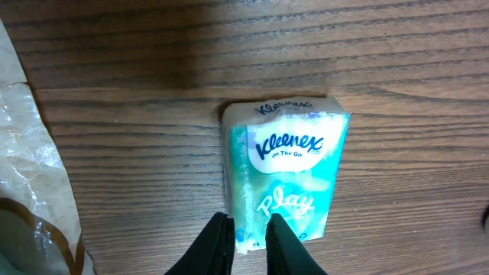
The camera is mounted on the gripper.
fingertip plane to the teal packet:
18 mm
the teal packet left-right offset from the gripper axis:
Right: 16 mm
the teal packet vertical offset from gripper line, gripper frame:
Up: 31 mm
